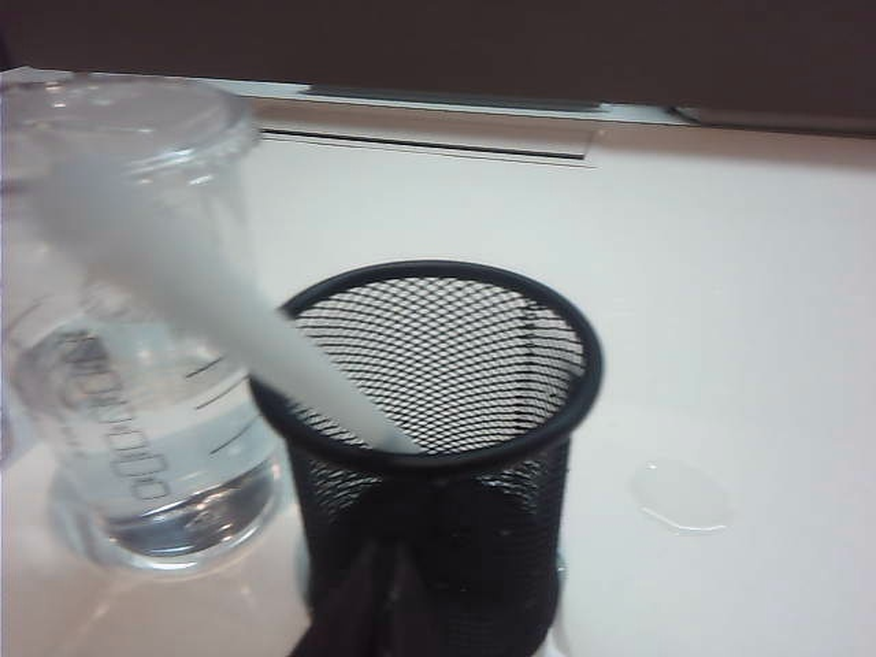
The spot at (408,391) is 5 cm above the work surface.
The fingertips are 11 cm off the work surface.
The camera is 19 cm above the work surface.
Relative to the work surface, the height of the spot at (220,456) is 5 cm.
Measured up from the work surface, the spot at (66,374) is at 9 cm.
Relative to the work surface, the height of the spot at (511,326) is 8 cm.
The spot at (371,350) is 7 cm above the work surface.
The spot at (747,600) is 0 cm above the work surface.
